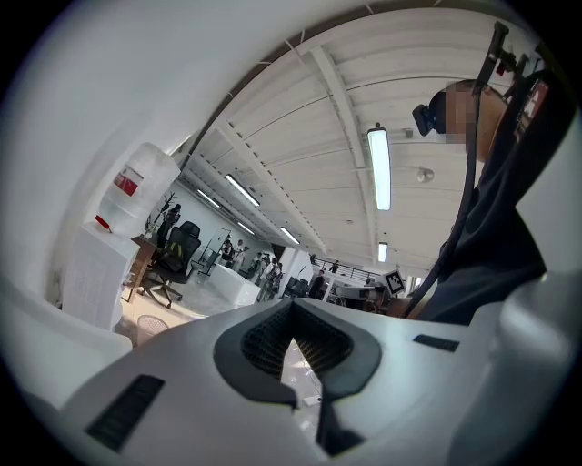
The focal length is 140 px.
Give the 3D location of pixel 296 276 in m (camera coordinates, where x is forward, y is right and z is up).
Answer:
(5.289, 0.216, -1.655)

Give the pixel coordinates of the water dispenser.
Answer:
[95, 272]

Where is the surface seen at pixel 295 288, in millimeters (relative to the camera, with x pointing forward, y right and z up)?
(5160, 178, -2137)

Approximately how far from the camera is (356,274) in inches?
193.82

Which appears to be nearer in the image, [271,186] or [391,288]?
[391,288]

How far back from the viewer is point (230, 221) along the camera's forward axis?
5.06 m

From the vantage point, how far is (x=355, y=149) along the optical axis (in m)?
1.44

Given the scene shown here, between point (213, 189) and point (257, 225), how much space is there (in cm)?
219.7

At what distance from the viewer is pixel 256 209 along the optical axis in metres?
4.72

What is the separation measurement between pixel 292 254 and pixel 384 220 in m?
3.78

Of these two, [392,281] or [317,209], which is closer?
[392,281]

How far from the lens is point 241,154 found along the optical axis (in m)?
2.36

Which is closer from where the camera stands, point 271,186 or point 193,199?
point 271,186

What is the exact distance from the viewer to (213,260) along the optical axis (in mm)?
4191

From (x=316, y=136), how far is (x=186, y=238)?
2.55m

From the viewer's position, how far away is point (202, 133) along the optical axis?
7.158 ft

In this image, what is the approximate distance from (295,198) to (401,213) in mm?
2386

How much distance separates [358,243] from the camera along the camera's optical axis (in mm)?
4045
